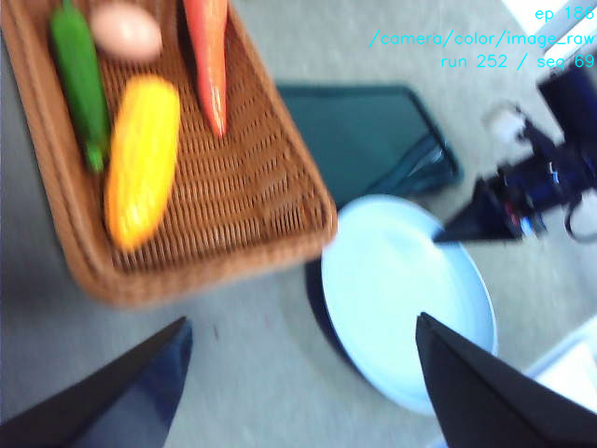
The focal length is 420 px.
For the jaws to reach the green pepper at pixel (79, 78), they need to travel 17.7cm left, 6.1cm up and 24.6cm forward.
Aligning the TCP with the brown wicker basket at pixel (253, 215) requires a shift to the left.
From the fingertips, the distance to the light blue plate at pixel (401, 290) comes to 32.0cm.
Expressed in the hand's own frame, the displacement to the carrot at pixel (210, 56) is 8.8cm left, 7.9cm up and 31.1cm forward.
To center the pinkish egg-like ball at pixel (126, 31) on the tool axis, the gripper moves 15.4cm left and 9.8cm up.
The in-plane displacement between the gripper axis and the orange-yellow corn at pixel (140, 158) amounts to 11.7cm left and 0.9cm up.
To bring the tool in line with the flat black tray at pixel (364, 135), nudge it right.
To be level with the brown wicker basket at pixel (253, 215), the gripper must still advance 25.4cm.
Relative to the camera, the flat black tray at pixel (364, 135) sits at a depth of 52.0cm.
